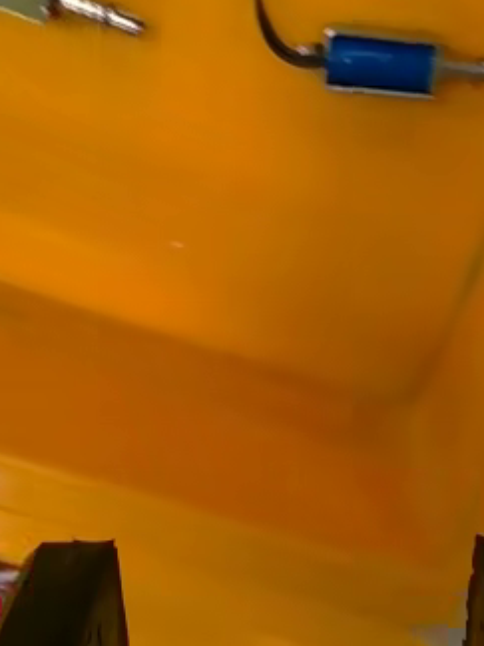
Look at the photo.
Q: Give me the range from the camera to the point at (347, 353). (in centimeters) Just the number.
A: 24.3
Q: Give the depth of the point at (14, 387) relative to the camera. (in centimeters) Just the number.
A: 21.0
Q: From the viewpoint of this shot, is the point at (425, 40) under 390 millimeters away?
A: yes
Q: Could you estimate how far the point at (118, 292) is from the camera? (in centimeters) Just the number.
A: 24.0
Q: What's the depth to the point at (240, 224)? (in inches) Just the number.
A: 8.9
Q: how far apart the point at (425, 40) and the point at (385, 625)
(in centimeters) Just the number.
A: 14.9
